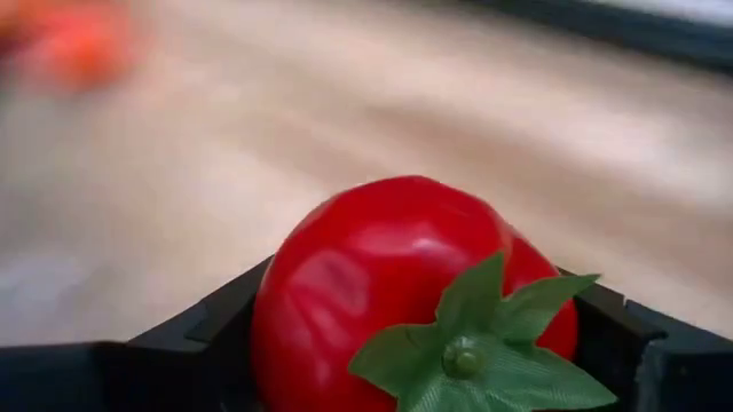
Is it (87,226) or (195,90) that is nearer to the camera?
(195,90)

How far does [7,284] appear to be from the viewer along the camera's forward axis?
42.4 cm

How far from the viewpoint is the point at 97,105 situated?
418 mm

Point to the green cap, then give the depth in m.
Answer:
[470, 342], 0.060 m

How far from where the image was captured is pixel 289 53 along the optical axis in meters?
0.31

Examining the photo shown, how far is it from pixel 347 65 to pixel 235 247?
170 millimetres

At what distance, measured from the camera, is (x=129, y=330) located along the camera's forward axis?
0.33m

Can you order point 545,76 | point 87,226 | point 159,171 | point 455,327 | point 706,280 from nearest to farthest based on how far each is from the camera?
point 455,327 < point 706,280 < point 545,76 < point 159,171 < point 87,226

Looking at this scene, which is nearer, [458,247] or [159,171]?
[458,247]

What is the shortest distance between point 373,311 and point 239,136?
29.2cm

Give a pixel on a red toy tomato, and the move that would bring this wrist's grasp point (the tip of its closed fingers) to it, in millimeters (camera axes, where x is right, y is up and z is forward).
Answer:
(400,299), offset (-6, 3, -44)

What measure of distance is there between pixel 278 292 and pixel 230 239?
252 millimetres

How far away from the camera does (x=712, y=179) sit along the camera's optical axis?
0.18m

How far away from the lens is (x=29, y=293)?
0.40m

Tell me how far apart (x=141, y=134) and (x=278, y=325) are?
39.0 centimetres

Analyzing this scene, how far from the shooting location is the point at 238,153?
0.32 metres

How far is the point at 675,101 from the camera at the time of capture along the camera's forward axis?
19.6 centimetres

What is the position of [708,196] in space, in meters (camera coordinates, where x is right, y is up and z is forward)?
(0.167, 0.006, 0.183)

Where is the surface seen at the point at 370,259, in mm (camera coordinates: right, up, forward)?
(-1, -9, 68)
